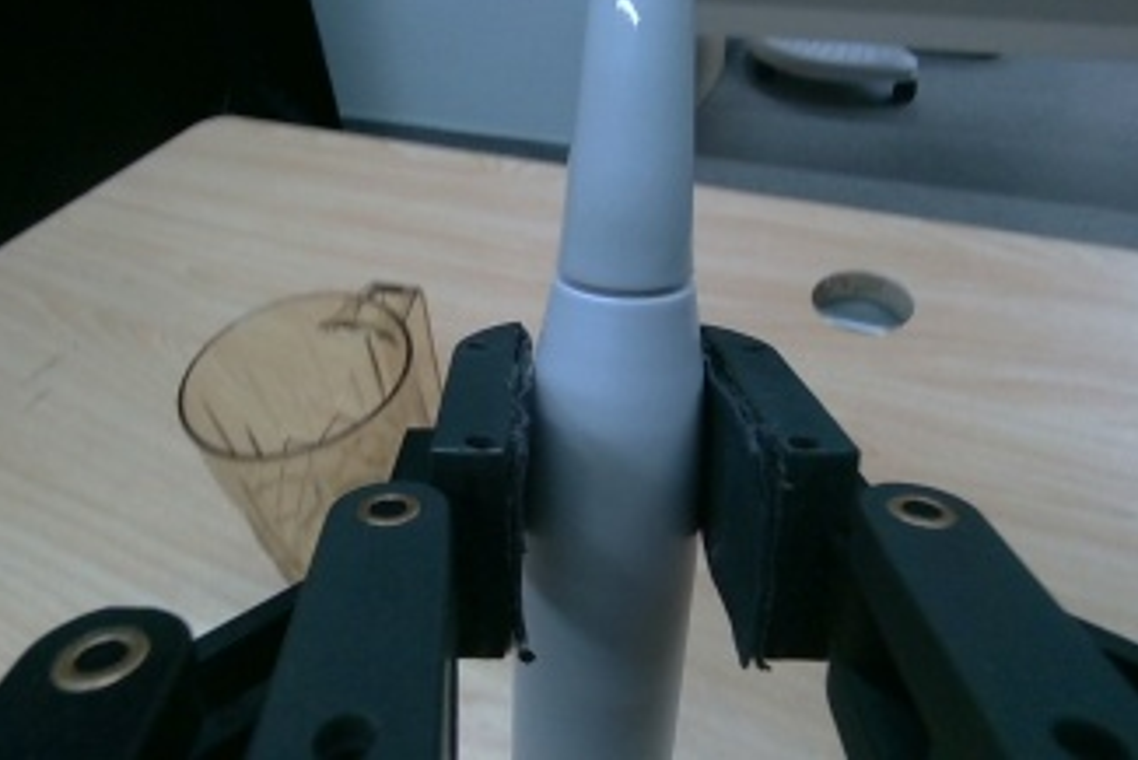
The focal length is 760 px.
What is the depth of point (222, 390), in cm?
26.7
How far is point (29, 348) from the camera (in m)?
0.44
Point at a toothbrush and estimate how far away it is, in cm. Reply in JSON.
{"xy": [618, 376], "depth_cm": 8.6}
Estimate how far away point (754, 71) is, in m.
1.82
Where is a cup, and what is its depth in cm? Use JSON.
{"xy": [299, 422], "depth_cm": 30.3}
